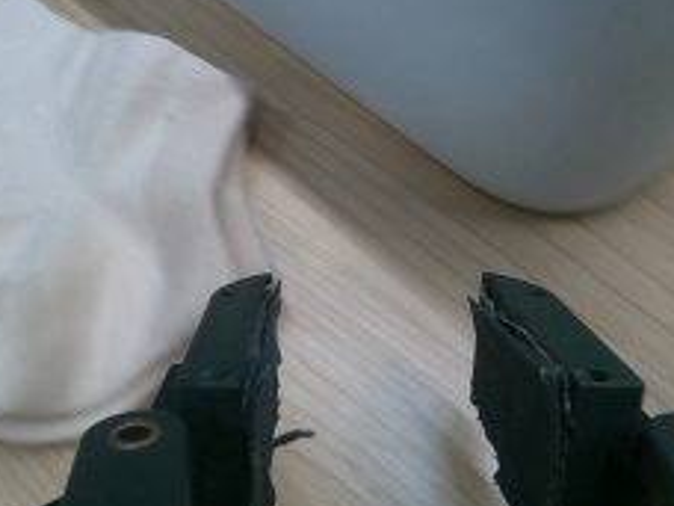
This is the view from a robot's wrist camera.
Depth-wise, the point at (651, 492) or the point at (362, 54): which comes first?
=> point at (651, 492)
Guess how far the sock located at (36, 187) is from the lens. I need it in inches. Digits only.
=> 6
the point at (554, 193) vs the point at (628, 457), which is further away
=> point at (554, 193)
What's the depth to the point at (424, 96)? I need it in inches. Digits only.
=> 6
